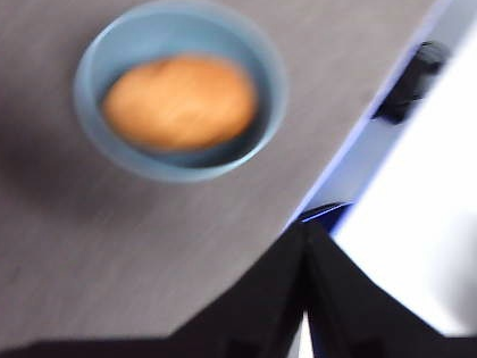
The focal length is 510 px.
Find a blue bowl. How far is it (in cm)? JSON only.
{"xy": [157, 30], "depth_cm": 34.2}
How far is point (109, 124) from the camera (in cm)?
31.7
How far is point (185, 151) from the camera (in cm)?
33.2
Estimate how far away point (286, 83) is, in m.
0.400
